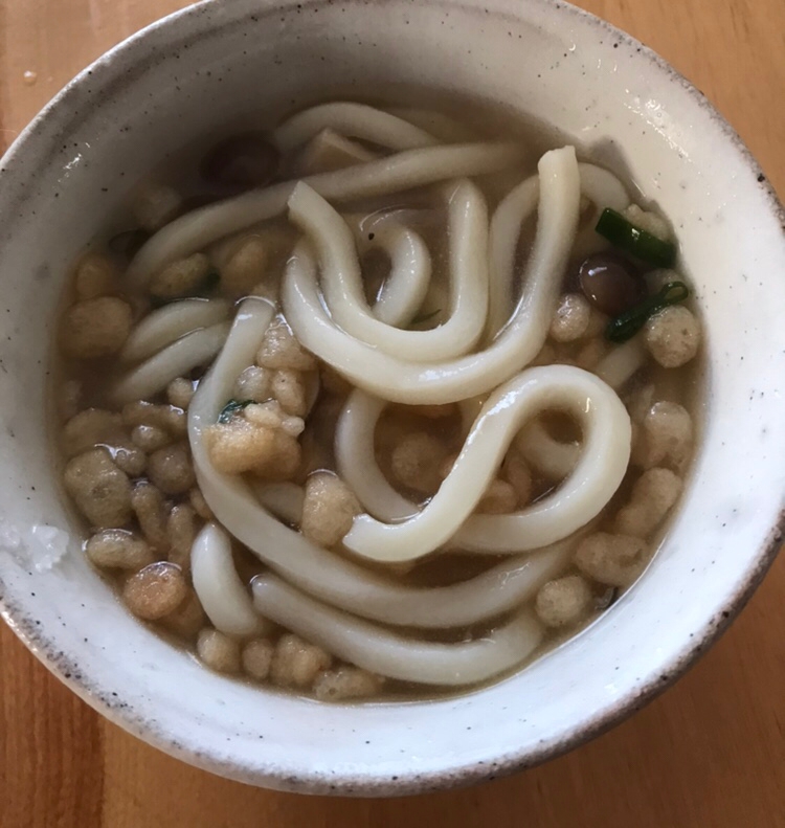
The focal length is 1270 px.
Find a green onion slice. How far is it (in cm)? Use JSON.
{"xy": [635, 240], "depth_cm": 21.8}
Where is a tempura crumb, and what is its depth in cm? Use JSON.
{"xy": [98, 489], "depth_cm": 20.7}
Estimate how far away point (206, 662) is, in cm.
20.1
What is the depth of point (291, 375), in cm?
21.5
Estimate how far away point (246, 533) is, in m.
0.209
